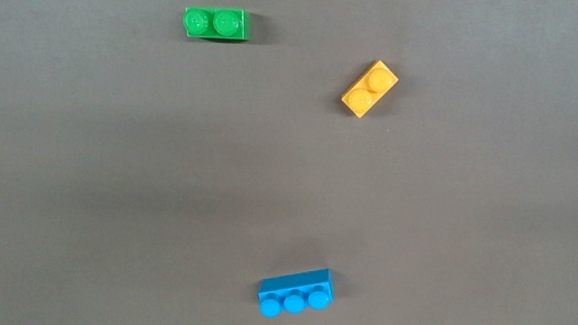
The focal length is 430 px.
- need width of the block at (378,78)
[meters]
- About 0.033 meters
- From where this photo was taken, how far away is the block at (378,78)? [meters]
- About 0.477 meters
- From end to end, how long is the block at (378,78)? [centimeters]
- About 6.1 centimeters
